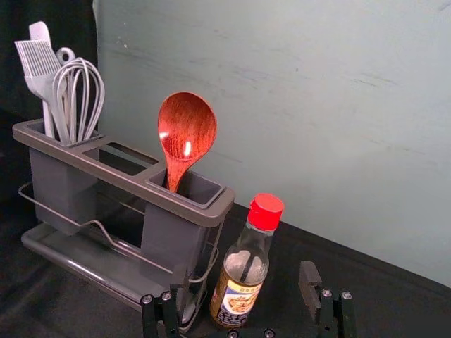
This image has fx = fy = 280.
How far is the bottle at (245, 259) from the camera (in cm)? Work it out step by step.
Real size ≈ 4.6 cm
Edges: (226, 252), (268, 268)
Size in the image = √((268 − 226)² + (268 − 252)²) = 45 px
Depth = focal length × real size / size in the image = 280 × 4.6 / 45 = 28.6 cm
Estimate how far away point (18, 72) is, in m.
0.77
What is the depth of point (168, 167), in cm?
28.2
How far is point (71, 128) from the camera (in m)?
0.29
